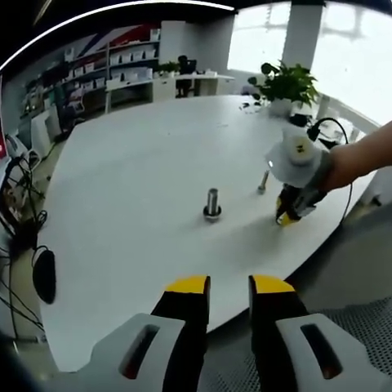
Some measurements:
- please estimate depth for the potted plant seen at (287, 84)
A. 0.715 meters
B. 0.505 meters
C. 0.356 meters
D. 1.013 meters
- A.
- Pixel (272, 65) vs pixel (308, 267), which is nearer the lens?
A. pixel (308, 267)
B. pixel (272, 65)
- A.
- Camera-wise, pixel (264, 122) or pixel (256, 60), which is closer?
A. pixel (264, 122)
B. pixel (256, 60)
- A.
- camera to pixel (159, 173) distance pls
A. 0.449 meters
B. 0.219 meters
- A.
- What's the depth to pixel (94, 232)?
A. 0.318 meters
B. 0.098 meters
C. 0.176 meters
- A.
